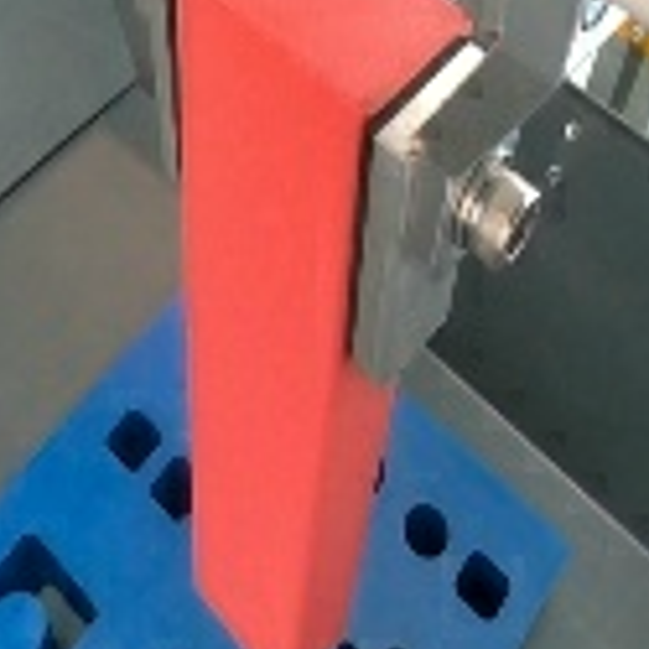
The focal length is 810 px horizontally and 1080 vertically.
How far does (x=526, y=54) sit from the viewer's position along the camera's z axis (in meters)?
0.109

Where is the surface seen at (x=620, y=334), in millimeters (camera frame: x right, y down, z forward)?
(155, 5, 440)

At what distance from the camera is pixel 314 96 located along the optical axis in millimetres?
116

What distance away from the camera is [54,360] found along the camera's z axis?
0.488 m

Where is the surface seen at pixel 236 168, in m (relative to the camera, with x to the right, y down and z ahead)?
(-0.015, -0.019, 0.134)

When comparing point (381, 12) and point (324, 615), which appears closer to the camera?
point (381, 12)

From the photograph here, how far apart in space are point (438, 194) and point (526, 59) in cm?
1.7

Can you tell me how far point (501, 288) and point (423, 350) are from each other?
0.206 feet

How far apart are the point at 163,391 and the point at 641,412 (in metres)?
0.256

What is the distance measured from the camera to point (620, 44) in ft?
1.475

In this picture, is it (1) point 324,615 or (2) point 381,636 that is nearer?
(1) point 324,615

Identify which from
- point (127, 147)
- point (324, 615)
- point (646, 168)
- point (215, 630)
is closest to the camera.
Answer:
point (324, 615)

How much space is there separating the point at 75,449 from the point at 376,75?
1.086 feet

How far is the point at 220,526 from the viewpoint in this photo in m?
0.196

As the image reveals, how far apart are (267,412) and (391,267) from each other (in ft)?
0.162

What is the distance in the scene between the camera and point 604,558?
46.1 cm

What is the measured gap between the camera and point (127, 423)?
16.65 inches

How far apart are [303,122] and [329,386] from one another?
39 mm

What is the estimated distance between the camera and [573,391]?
18.34 inches

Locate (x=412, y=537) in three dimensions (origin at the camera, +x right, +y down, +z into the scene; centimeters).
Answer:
(4.5, 8.3, 42.1)

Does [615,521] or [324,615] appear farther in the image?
[615,521]

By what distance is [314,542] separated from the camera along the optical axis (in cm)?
17.4

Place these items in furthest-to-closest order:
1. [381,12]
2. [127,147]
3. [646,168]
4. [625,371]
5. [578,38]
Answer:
1. [127,147]
2. [625,371]
3. [646,168]
4. [381,12]
5. [578,38]
